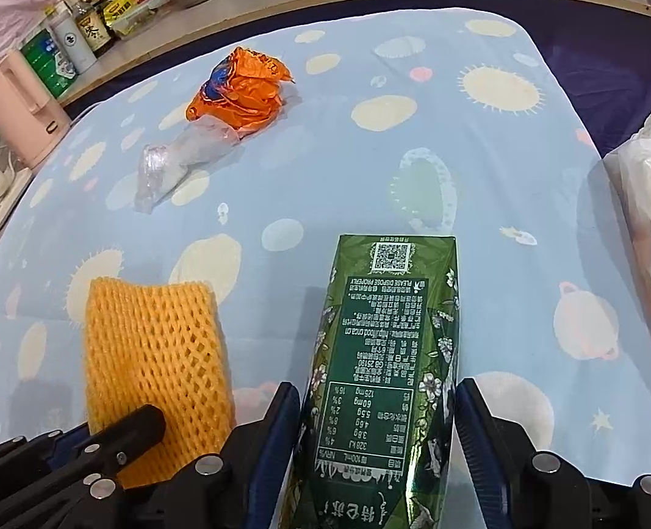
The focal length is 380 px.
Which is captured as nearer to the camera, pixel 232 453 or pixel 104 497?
pixel 104 497

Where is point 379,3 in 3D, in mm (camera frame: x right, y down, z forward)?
(56, -341, 404)

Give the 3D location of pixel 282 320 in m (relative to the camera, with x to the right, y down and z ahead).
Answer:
(-0.021, 0.027, 0.180)

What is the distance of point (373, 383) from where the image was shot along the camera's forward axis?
9.5 centimetres

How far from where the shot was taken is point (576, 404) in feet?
0.400

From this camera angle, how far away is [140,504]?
2.56 inches

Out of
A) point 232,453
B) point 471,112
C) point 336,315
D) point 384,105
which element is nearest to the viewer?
point 232,453

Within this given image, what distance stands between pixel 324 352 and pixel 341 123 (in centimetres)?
19.7

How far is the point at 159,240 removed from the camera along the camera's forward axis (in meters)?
0.243

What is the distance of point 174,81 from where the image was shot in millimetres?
427

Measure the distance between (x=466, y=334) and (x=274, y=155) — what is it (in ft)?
0.581

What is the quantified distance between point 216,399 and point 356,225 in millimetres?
113

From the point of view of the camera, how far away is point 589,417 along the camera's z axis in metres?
0.117

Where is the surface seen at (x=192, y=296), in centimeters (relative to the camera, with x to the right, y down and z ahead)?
(-6.9, 1.5, 18.6)

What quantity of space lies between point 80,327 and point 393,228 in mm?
220

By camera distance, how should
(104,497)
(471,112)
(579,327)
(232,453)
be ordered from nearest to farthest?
(104,497) < (232,453) < (579,327) < (471,112)

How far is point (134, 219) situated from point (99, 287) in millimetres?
115

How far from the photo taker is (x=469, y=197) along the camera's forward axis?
193mm

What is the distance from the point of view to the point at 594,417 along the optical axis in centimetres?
11.6

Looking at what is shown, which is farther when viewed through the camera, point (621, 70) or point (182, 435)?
point (621, 70)

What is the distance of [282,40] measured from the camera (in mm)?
382

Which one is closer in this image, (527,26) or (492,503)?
(492,503)

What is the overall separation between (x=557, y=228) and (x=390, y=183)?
97 mm
